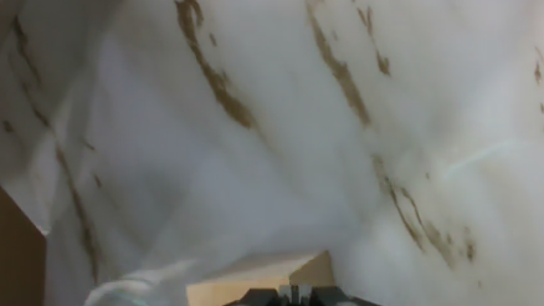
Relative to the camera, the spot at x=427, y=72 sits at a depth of 0.287 m.
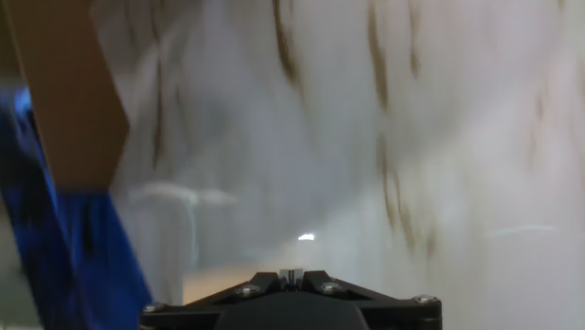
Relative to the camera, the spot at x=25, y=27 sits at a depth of 0.316 m.
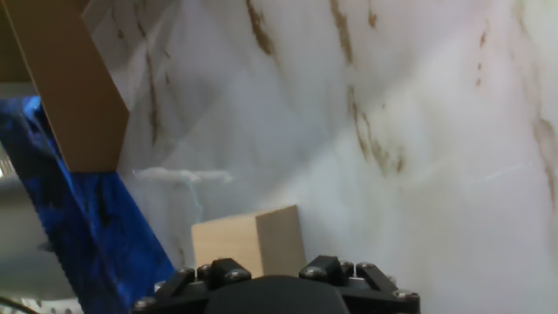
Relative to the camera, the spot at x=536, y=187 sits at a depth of 0.234 m.
